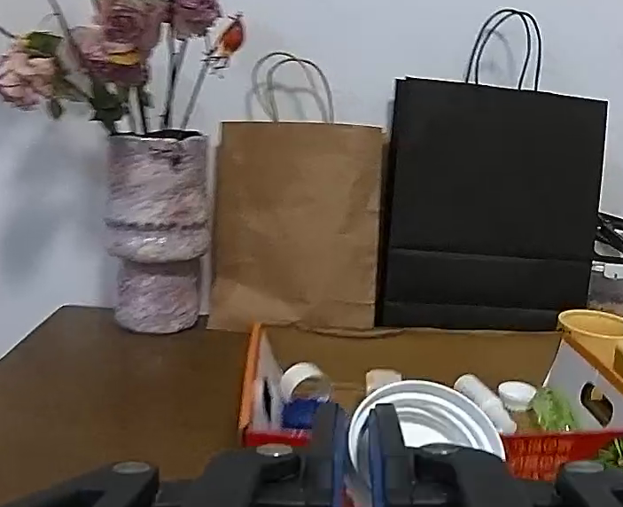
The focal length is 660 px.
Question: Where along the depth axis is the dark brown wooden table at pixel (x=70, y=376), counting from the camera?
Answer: Estimated at 0.674 m.

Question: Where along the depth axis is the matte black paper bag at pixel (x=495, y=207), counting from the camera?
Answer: Estimated at 0.766 m.

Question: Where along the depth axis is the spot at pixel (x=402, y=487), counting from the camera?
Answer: Estimated at 0.100 m.

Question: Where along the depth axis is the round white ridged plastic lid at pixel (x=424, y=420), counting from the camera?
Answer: Estimated at 0.160 m.

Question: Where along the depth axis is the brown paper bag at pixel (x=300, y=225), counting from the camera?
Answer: Estimated at 0.822 m.

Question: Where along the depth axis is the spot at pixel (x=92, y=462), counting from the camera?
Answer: Estimated at 0.511 m.

